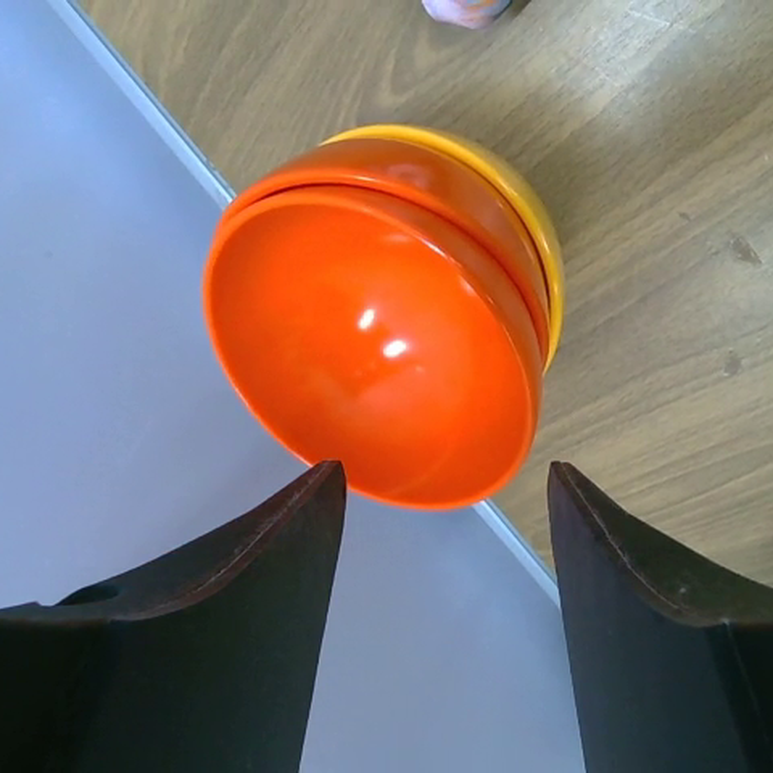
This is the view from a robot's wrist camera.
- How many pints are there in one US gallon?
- There are eight pints in one US gallon.
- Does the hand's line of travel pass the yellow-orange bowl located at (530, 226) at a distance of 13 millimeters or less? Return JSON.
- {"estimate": false}
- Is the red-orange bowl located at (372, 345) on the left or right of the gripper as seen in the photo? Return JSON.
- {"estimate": "left"}
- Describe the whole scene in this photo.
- A stack of shiny bowls, orange ones in front of a yellow one, sits tilted over the boundary between a wood-grain surface and a smooth blue-grey area. Two dark gripper fingers reach in from the bottom of the view. Part of a small pale pinkish object shows at the top edge.
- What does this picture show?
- A robot or hand-held gripper's dark fingers are open near a nested stack of glossy orange and yellow bowls by a wood-grain surface.
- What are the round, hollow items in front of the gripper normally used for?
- Holding or serving food
